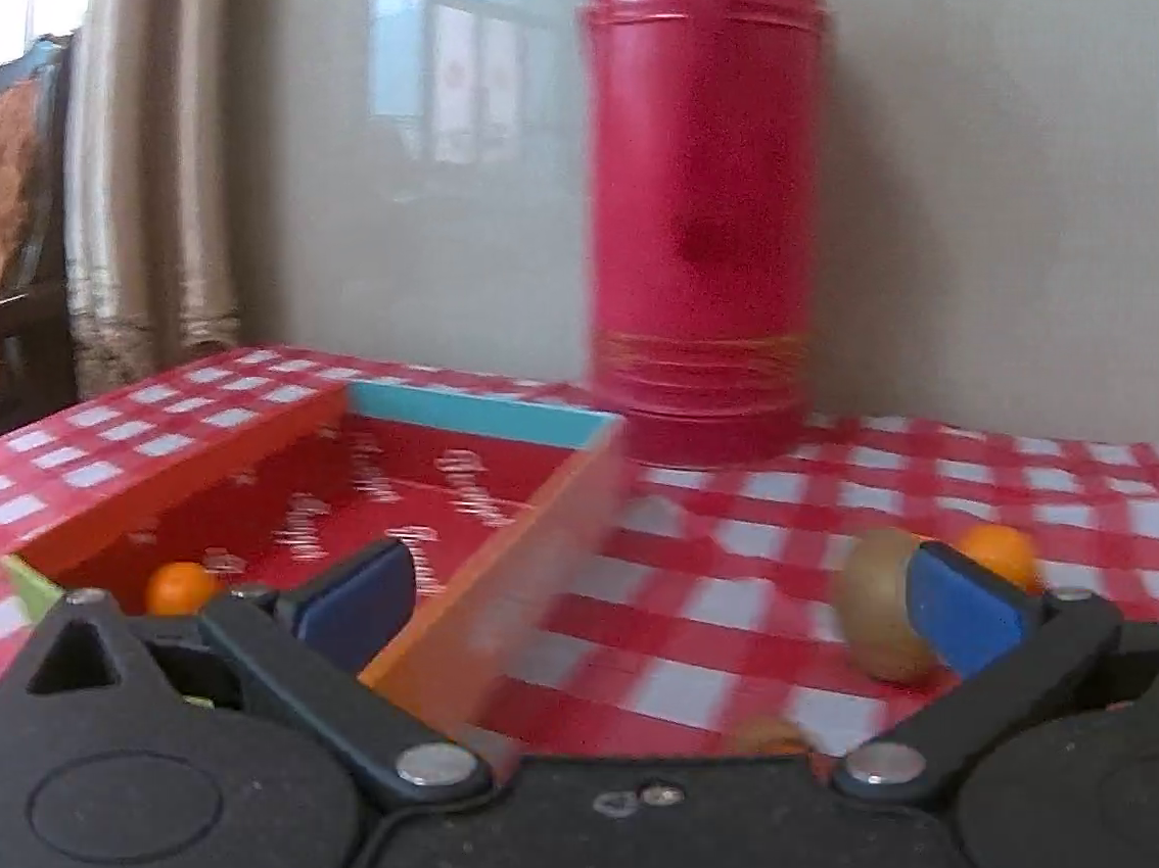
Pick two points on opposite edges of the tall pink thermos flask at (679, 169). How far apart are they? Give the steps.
Actual size ≈ 13.3 cm
Endpoints: (592, 165), (813, 176)
Size in the image = √((813 - 592)² + (176 - 165)²) = 221 px
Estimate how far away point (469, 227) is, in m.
0.65
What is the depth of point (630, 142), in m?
0.42
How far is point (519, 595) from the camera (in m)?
0.26
